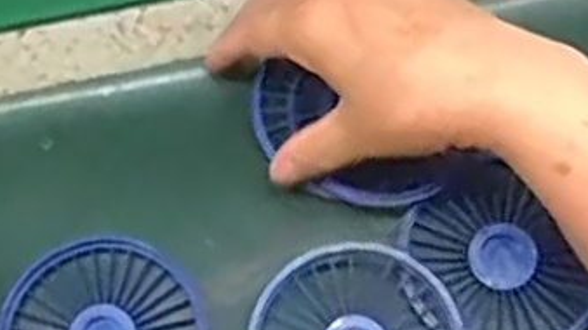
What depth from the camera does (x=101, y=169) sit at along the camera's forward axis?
0.486m

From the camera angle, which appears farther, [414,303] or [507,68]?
[414,303]

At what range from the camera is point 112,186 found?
484 millimetres

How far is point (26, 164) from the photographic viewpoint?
487mm

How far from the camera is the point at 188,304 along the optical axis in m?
0.457

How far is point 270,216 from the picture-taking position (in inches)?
18.83

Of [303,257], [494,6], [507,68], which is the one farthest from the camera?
[494,6]

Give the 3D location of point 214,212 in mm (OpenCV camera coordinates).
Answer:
(-36, 22, 481)

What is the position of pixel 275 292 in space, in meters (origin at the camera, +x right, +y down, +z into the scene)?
(-0.008, 0.055, 0.457)

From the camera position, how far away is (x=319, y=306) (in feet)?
1.503

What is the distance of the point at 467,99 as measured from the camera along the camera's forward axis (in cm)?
38.4

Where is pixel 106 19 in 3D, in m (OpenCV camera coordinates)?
(-0.091, -0.071, 0.517)

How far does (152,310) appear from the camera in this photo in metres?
0.457

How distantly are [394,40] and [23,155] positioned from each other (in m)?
0.189

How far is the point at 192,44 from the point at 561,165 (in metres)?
0.204

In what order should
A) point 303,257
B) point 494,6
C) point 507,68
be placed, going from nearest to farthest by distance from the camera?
point 507,68, point 303,257, point 494,6

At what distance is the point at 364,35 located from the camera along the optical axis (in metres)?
0.407

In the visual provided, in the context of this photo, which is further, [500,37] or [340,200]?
[340,200]

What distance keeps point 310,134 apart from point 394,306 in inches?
3.34

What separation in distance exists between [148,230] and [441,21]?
0.165m

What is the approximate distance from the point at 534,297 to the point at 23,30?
27.1 centimetres

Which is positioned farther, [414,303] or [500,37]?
[414,303]
